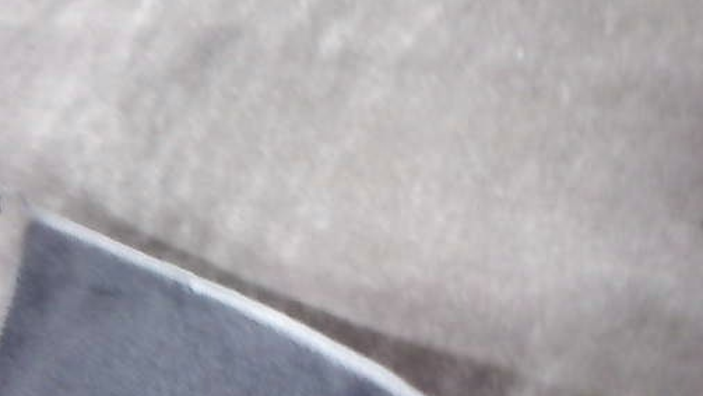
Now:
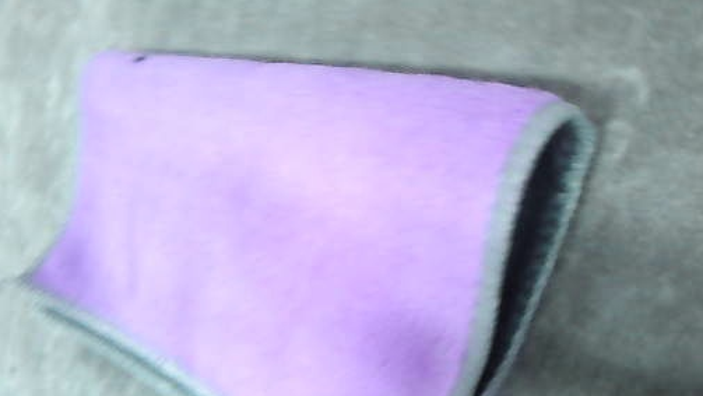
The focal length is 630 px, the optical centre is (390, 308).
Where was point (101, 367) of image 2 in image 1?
out of view
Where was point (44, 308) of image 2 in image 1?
out of view
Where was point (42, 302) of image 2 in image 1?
out of view
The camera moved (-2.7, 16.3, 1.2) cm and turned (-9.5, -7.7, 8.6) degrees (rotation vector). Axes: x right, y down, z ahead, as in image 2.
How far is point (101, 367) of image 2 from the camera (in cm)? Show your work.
Same point in image 1: out of view, so can't triangulate
Depth ≈ 28.0 cm
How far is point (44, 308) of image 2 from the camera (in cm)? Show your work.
Same point in image 1: out of view, so can't triangulate
Depth ≈ 28.1 cm
